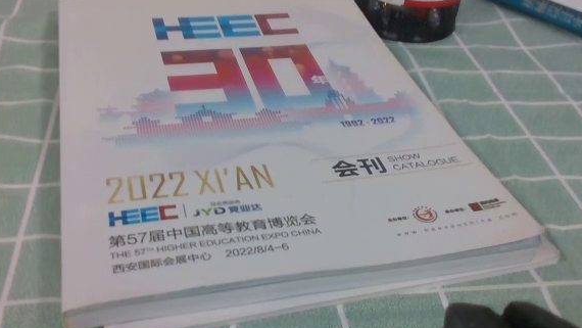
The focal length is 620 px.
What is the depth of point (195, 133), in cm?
34.3
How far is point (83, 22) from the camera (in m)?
0.43
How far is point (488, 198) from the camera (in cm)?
31.4
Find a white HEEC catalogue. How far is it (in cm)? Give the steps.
Position in the image: (273, 148)
Opposite edges: (60, 172), (471, 150)
Size in the image = √((471 − 60)² + (172 − 150)²) = 412 px
Real size ≈ 22.0 cm
Depth = focal length × real size / size in the image = 620 × 22.0 / 412 = 33.1 cm
